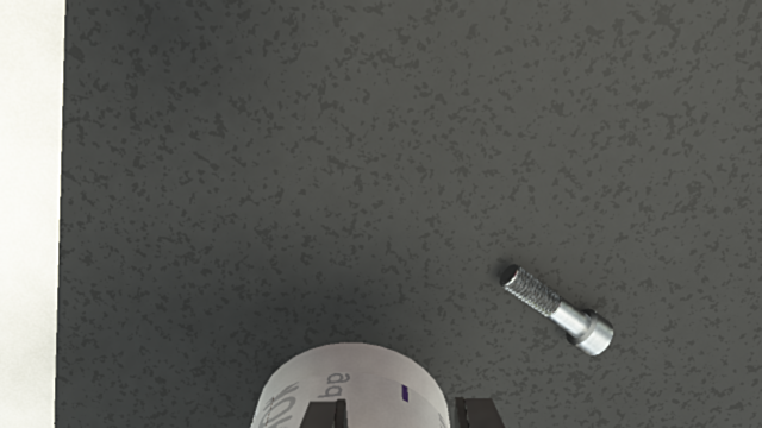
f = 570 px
How would you describe where point 543,54 is, relative to the fingers, on all three gripper axes (cm)? Roughly is fine. Answer: 4 centimetres right, 6 centimetres up, 7 centimetres forward.
How far forward until the jaws are level with the bolt @ 553,306 (cm)? Roughly is fine. Answer: 6 centimetres.
Which way must you shift to be aligned with the bolt @ 553,306: left or right? Answer: Right.
Report the distance point 297,308 lies ahead of the fingertips along the gripper's heading. I need it in cm. Roughly is fine. Answer: 6 centimetres.
